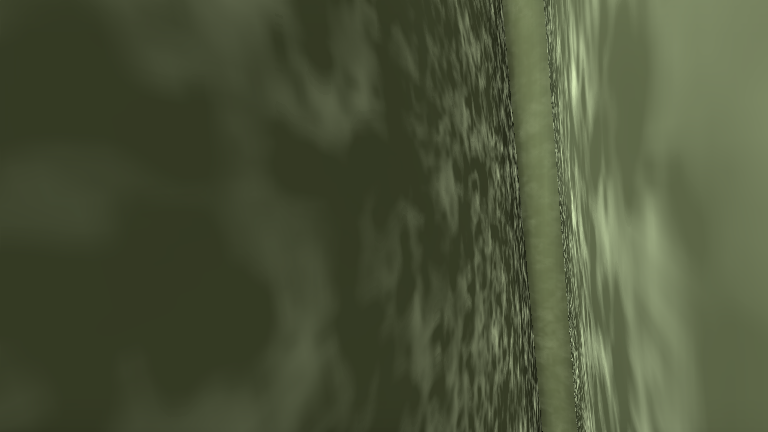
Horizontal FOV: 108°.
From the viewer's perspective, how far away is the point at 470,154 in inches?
13.89

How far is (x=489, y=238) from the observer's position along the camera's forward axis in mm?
418

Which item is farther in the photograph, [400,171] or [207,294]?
[400,171]

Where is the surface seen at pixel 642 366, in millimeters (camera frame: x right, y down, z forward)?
(66, 38, 72)

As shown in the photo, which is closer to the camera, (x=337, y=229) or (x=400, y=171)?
(x=337, y=229)

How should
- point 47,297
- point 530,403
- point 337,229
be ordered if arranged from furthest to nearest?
point 530,403 → point 337,229 → point 47,297

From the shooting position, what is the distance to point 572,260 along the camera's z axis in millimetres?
361

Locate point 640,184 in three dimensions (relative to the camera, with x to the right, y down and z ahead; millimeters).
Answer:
(56, -7, 62)

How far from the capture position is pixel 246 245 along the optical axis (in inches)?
3.51

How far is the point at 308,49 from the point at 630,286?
140 mm

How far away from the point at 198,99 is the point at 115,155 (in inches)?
1.04

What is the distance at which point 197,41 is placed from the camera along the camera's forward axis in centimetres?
8.1

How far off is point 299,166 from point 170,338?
6.7 centimetres

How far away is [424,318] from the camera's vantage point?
201 millimetres

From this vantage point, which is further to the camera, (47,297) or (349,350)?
(349,350)

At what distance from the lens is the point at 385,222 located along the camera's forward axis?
0.536 feet

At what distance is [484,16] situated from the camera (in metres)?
0.520

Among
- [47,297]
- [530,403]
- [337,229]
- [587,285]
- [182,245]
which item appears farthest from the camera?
[530,403]

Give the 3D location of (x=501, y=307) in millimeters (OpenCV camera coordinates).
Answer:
(192, 150, 463)

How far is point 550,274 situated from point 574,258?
642 millimetres

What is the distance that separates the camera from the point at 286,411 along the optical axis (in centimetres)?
9.7

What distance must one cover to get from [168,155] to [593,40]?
0.142 metres

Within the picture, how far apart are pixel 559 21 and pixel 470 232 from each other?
0.706 feet
